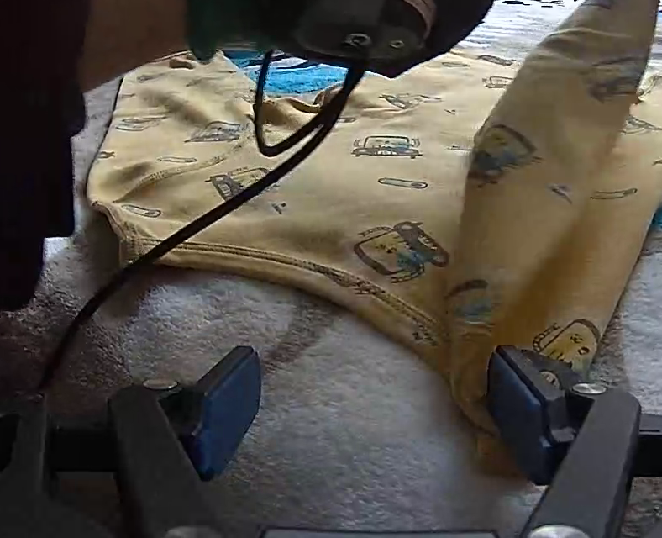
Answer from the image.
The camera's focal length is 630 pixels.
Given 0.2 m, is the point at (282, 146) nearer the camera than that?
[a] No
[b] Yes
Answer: a
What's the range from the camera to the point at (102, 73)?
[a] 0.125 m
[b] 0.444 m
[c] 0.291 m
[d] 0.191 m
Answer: d
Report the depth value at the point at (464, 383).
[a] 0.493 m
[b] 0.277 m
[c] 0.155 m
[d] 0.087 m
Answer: c
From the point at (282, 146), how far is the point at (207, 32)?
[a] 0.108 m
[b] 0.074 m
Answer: a
